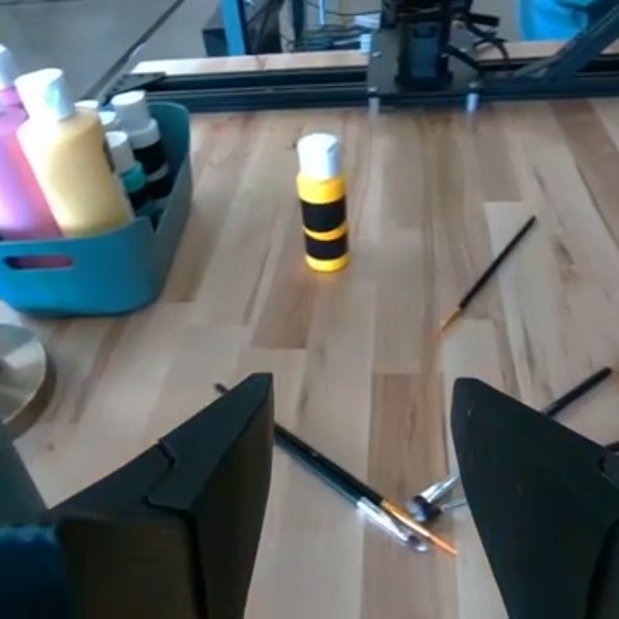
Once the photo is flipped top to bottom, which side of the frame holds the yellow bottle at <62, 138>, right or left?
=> left
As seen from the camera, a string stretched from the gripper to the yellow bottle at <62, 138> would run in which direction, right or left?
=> left
